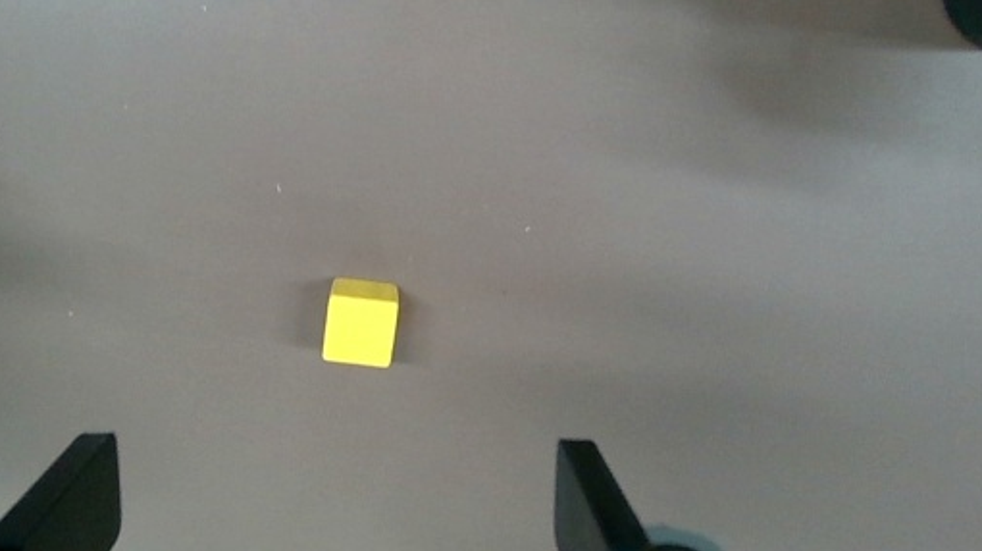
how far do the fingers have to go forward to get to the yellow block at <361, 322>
0.357m
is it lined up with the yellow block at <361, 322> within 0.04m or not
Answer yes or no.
No
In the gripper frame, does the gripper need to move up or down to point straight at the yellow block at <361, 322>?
Down
